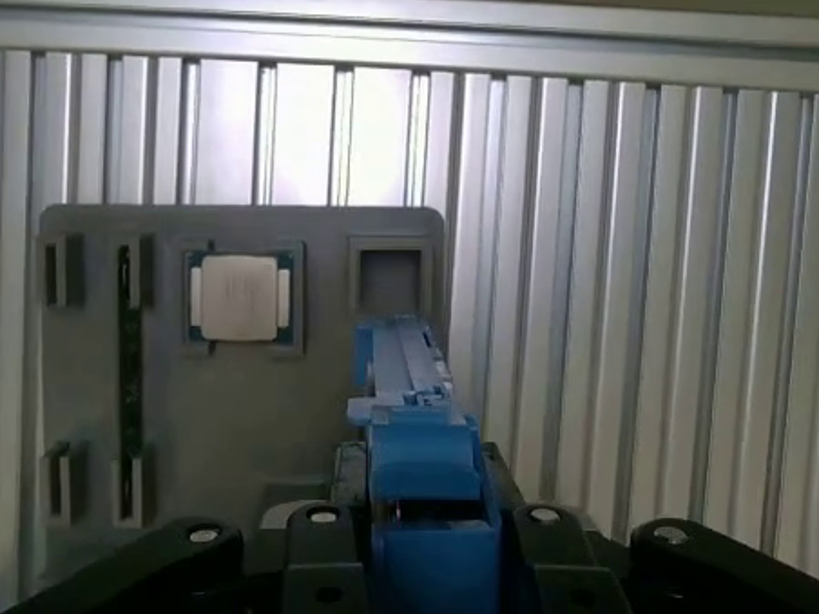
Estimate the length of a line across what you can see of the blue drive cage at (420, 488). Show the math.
Physical size ≈ 2.0 cm
Endpoints: (371, 496), (489, 479)
Size in the image = √((489 − 371)² + (496 − 479)²) = 119 px
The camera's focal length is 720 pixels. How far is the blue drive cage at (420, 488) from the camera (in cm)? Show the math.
Depth = focal length × physical size / size in the image = 720 × 2.0 / 119 = 12.1 cm
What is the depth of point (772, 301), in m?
0.37
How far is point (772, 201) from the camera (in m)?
0.36
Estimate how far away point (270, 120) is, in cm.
36.3
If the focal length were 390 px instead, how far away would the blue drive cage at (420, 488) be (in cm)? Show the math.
Depth = focal length × physical size / size in the image = 390 × 2.0 / 119 = 6.6 cm
